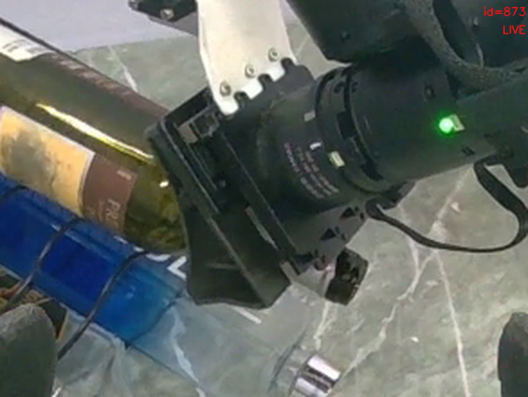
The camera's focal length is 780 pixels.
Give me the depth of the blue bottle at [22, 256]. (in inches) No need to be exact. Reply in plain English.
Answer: That's 20 inches.
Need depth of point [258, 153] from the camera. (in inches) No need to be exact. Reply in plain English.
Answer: It's roughly 13 inches from the lens.
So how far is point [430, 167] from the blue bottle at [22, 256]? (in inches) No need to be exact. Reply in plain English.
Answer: Somewhere around 12 inches.
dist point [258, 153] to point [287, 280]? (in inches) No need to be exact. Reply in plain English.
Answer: About 3 inches, straight-line.
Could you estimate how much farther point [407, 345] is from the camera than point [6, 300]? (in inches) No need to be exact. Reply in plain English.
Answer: 4 inches more distance.
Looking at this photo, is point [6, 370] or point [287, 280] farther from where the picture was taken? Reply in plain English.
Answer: That would be point [287, 280].
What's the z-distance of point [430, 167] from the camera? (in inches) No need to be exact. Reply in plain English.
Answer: Point [430, 167] sits about 11 inches away.
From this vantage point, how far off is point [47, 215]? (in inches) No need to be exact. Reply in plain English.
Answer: Roughly 19 inches.
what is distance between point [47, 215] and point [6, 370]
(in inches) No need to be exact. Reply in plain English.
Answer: Around 15 inches, point to point.
